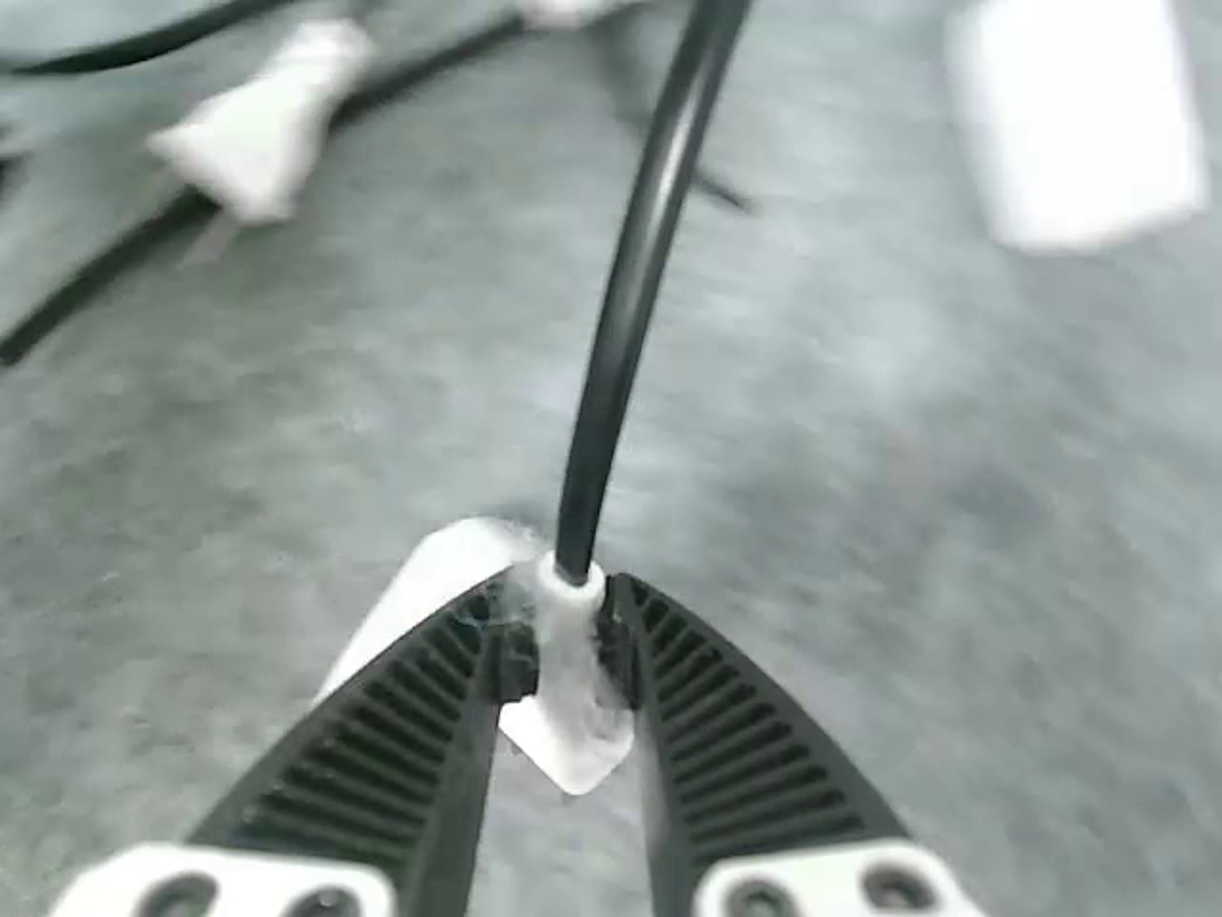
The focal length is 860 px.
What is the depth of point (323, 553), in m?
0.184
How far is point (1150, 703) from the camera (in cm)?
18.6
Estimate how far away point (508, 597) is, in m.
0.125
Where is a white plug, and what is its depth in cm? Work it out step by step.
Pixel: (249, 144)
Edges: (201, 190), (360, 74)
Span in the image = sqrt((360 - 201)^2 + (190 - 74)^2) = 197 px
Physical span ≈ 4.3 cm
Distance from the camera = focal length * physical span / span in the image = 860 * 4.3 / 197 = 18.8 cm
